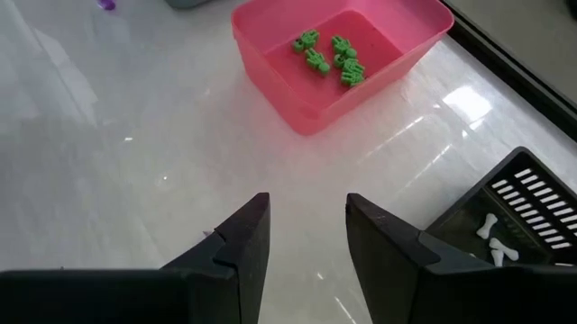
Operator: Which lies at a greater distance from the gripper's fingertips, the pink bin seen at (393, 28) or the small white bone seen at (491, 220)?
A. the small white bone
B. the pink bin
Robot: B. the pink bin
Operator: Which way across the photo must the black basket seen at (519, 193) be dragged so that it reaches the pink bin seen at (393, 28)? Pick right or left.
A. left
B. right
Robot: A. left
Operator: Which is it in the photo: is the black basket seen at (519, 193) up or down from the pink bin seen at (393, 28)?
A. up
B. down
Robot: B. down
